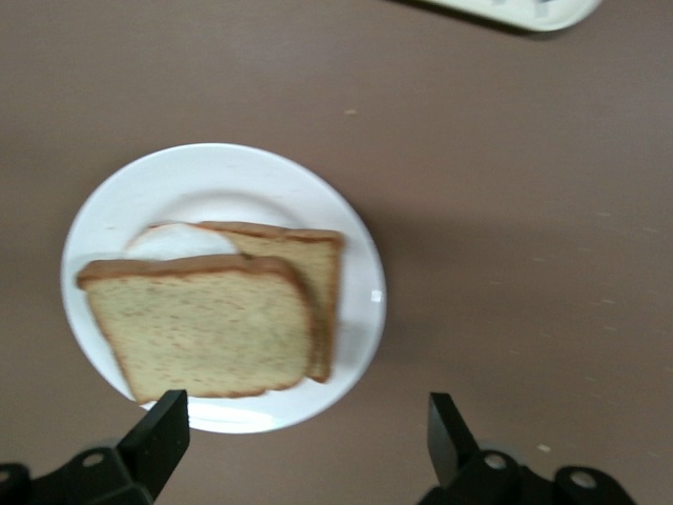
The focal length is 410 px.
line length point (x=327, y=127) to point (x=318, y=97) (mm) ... 21
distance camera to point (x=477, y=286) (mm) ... 327
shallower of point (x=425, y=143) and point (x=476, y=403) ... point (x=425, y=143)
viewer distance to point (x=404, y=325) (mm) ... 337
